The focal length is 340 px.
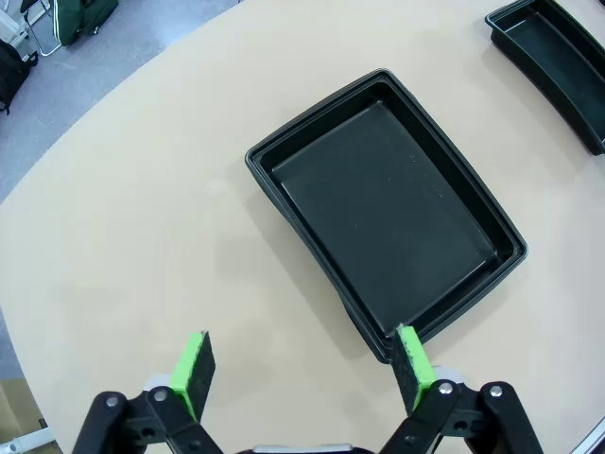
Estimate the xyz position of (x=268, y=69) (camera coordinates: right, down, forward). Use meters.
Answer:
(-0.033, -0.156, 0.302)

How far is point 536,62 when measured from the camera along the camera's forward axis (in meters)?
0.242

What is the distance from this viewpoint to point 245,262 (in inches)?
10.65

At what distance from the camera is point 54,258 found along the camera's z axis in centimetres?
29.5

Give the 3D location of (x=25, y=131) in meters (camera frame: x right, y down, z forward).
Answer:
(-1.595, -0.575, 1.432)

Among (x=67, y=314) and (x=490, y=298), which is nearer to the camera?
(x=490, y=298)

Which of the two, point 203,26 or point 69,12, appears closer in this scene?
point 203,26

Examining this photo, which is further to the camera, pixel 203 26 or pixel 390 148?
pixel 203 26

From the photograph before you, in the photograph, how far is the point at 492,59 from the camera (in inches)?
11.02

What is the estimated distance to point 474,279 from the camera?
0.781 feet

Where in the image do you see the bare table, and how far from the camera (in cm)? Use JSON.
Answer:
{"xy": [143, 237], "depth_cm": 28.5}

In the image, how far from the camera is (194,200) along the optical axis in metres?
0.286

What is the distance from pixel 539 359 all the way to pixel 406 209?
17.8 cm

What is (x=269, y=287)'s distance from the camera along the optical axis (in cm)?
26.5

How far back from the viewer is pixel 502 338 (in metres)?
0.235

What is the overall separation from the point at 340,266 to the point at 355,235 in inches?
1.07

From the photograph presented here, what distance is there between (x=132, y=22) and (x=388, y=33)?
1.839 meters

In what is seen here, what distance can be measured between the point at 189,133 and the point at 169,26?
1587 mm
